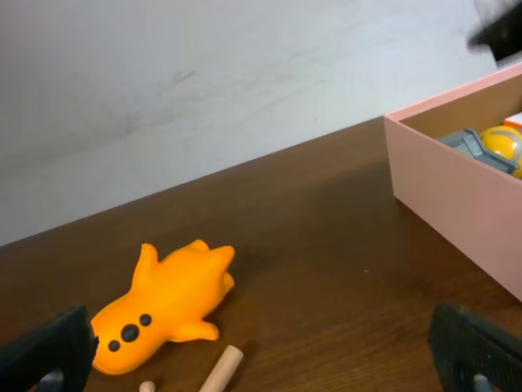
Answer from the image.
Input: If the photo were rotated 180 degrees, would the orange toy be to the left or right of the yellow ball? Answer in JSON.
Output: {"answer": "right"}
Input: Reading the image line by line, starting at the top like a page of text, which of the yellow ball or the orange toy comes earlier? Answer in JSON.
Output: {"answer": "the yellow ball"}
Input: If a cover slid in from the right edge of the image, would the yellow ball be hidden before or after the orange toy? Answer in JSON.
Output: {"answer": "before"}
